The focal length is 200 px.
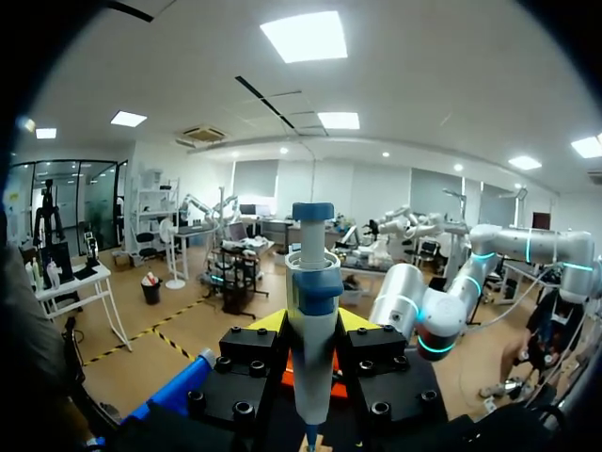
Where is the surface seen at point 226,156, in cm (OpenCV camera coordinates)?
(-246.2, -229.6, 514.2)

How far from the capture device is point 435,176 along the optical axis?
4.463 meters

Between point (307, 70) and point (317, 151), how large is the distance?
9.860 feet

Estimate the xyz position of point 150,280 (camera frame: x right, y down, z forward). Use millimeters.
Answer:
(-1937, 539, 1789)

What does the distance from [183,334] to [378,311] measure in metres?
1.943

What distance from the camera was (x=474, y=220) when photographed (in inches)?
168.70

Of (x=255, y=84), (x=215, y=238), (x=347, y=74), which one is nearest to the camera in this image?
(x=347, y=74)

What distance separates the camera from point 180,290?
2.293 meters

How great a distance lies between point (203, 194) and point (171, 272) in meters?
3.066

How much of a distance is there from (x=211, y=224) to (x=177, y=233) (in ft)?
1.813

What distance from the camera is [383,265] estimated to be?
67.74 inches

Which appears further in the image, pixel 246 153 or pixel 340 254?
pixel 246 153

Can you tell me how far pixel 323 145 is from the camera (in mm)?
3963

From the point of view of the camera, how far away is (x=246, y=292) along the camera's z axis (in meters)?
2.585

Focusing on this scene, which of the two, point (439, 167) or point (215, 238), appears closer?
point (215, 238)

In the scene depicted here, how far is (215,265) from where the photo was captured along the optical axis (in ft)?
8.508

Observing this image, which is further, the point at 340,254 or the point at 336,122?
the point at 336,122

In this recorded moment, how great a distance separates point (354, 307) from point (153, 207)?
4589 millimetres

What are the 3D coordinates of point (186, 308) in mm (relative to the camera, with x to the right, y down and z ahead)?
(-1470, 866, 1927)

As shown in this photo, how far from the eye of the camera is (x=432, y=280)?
7.408ft

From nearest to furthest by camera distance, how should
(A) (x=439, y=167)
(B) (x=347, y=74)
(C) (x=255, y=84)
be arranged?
(B) (x=347, y=74)
(C) (x=255, y=84)
(A) (x=439, y=167)

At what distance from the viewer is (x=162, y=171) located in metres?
3.438

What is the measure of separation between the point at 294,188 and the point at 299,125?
2493 millimetres
